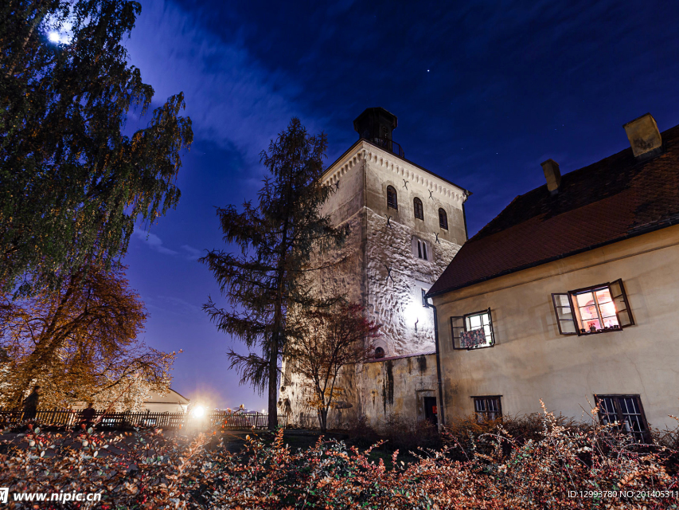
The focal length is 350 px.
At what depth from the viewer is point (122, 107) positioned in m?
10.5

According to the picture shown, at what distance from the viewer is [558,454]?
418 centimetres

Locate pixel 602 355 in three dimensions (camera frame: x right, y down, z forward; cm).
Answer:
(748, 284, 981)

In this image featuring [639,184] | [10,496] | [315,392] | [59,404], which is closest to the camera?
[10,496]

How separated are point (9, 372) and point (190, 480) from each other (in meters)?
13.3

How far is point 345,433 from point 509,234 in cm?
1139

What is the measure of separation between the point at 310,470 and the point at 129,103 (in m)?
11.3

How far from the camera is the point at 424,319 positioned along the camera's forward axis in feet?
76.7

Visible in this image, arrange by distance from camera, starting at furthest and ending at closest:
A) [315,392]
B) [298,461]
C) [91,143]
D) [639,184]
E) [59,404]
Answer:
[315,392]
[59,404]
[639,184]
[91,143]
[298,461]

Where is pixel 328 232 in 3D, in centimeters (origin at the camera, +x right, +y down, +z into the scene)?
(-49, -103, 1572)

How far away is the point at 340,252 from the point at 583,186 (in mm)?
14585

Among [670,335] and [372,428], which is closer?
[670,335]

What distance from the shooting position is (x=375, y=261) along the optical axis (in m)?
22.5

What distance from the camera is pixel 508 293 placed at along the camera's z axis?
12303mm

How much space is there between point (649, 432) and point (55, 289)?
52.0 ft

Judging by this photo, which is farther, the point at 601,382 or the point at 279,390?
the point at 279,390

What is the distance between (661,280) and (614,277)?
41.2 inches

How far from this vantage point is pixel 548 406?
412 inches

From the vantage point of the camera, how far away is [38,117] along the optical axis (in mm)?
8602

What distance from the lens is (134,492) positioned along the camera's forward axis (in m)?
2.59

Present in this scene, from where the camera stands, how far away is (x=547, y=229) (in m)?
13.1

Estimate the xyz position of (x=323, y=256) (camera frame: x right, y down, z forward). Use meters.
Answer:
(-1.18, 0.10, 26.01)
